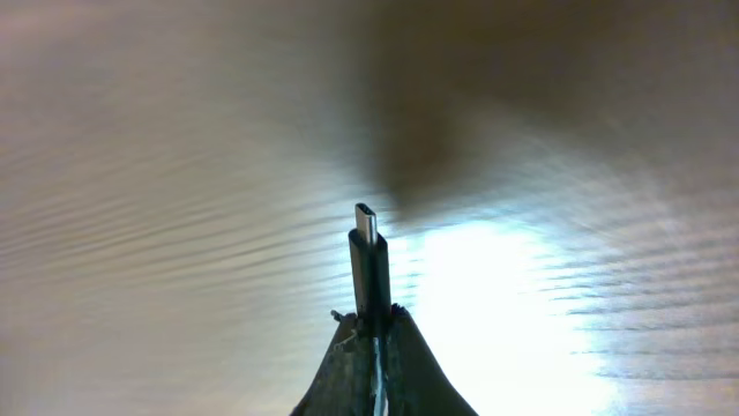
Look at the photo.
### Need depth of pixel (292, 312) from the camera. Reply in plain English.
Somewhere near 15.2cm.

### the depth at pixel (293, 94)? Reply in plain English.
Roughly 12.0cm.

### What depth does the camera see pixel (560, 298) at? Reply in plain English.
12.3cm, roughly.

